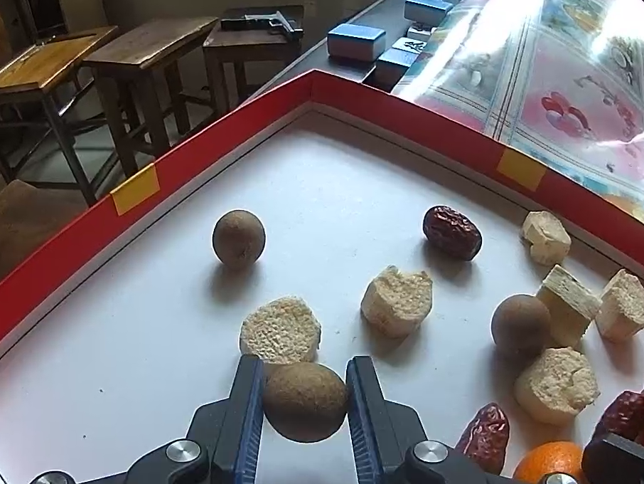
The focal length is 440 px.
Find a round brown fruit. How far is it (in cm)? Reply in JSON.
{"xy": [239, 233], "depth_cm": 16.7}
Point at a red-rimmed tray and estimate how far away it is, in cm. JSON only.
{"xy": [89, 361], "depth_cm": 15.0}
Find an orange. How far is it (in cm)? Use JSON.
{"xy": [559, 455], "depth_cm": 10.7}
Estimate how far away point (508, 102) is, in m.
0.270
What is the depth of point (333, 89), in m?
0.246
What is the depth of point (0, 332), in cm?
14.4
